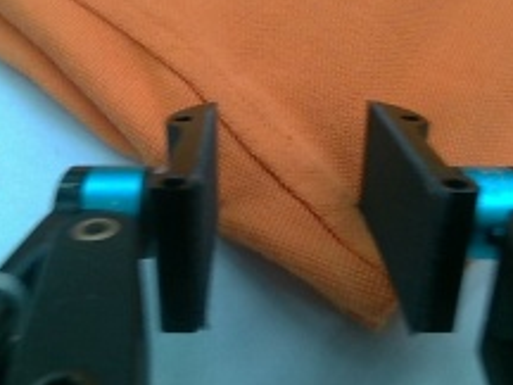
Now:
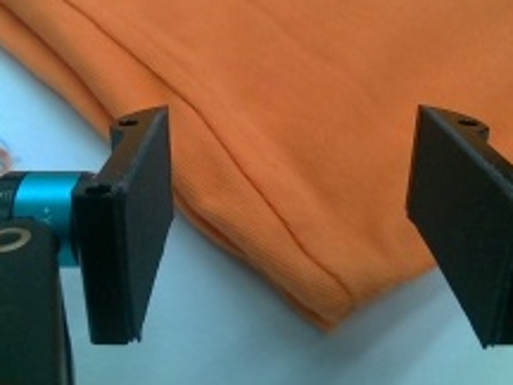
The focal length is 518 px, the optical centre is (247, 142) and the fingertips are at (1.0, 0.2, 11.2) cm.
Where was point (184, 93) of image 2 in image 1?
[170, 61]
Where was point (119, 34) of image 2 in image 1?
out of view
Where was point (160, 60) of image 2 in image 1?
[139, 23]
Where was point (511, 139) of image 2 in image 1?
out of view
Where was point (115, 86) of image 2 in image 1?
[88, 61]
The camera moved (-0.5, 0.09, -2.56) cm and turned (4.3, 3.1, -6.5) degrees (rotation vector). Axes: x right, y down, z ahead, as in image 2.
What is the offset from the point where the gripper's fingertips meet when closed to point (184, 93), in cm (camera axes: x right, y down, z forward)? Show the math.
In image 1: (170, 61)
Lens distortion: small
Corrected for the turn = (170, 61) rotated by (-4.3, -3.1, 6.5) degrees = (150, 90)
Parallax in x = 150 − 184 = -34 px
Pixels from centre = 150 − 247 = -97 px
Depth = (focal length × move right − pixels from centre × move ahead) / parallax = (518 × (-0.5) − (-97) × (-2.56)) / (-34) = (-259 − 248.32) / (-34) = -507.32 / (-34) = 14.9 cm
Right of the camera = (x − centre x) × depth / focal length = (184 − 247) × 14.9 / 518 = -1.8 cm
Down from the camera = (y − centre y) × depth / focal length = (93 − 142) × 14.9 / 518 = -1.4 cm
Offset = (right, down, depth) − fingertips = (-1.8, -1.4, 14.9) − (1.0, 0.2, 11.2) = (-2.8, -1.6, 3.7) cm
If I closed now, would that point be between the fingertips? no
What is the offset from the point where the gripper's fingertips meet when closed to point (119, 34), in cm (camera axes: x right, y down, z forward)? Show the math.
In image 1: out of view, so can't triangulate
Depth by eye ≈ 15.8 cm
Right of the camera = (x − centre x) × depth / focal length = (119 − 247) × 15.8 / 518 = -3.9 cm
Down from the camera = (y − centre y) × depth / focal length = (34 − 142) × 15.8 / 518 = -3.3 cm
Offset = (right, down, depth) − fingertips = (-3.9, -3.3, 15.8) − (1.0, 0.2, 11.2) = (-4.9, -3.5, 4.6) cm
If I closed now, would that point be between the fingertips? no
